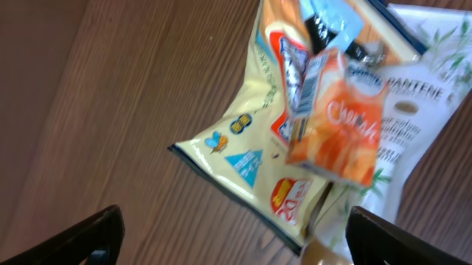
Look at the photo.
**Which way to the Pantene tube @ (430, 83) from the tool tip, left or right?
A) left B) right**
B)

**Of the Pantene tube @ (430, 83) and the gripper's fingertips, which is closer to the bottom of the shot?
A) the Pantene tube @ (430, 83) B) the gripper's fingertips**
B)

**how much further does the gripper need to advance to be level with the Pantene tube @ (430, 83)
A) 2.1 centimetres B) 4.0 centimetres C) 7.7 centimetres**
C)

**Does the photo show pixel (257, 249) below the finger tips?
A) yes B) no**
A)

